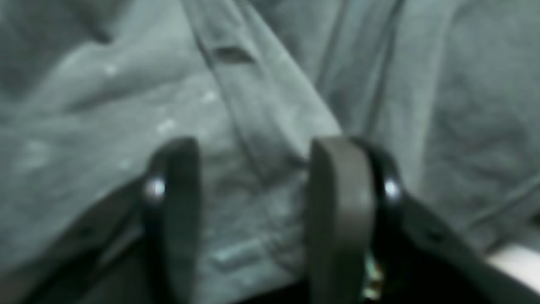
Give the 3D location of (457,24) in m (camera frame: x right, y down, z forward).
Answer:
(0.057, -0.038, 0.143)

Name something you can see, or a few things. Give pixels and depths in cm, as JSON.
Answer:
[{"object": "t-shirt", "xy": [53, 98], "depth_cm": 12.6}]

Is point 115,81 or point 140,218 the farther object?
point 115,81

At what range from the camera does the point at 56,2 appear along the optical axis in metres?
0.126

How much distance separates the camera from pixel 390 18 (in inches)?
5.54

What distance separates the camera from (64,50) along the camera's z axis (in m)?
0.128

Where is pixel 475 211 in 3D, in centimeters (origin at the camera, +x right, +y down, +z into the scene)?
(6.7, 2.0, 14.7)

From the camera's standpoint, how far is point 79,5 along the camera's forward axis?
12.8cm

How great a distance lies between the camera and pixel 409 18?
0.142 m

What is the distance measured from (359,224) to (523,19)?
0.332ft

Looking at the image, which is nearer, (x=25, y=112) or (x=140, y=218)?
(x=140, y=218)

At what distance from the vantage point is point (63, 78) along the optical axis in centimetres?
12.7

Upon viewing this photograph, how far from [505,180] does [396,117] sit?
4.6 cm

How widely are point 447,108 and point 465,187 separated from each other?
0.027 m

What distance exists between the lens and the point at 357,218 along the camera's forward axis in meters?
0.088

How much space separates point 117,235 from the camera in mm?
82
